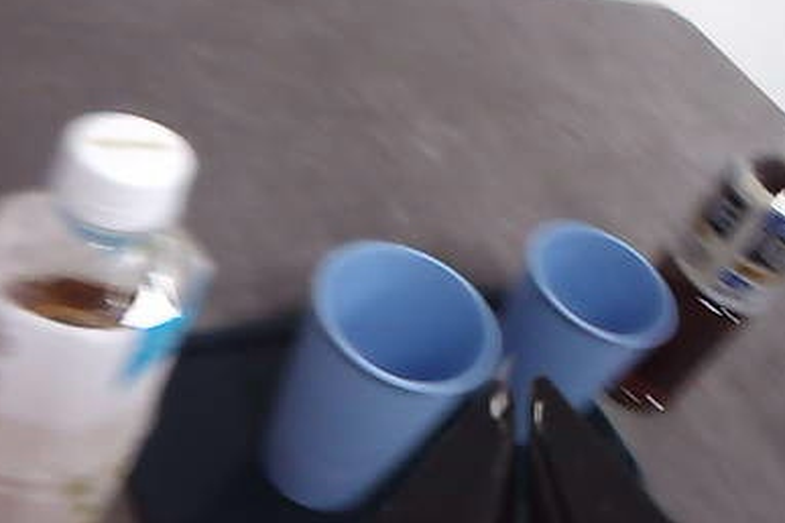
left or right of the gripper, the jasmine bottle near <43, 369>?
Left
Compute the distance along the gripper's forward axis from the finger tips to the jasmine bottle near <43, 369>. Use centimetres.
11.6 centimetres
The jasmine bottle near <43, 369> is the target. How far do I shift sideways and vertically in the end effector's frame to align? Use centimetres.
Left by 13.2 centimetres, then down by 6.6 centimetres
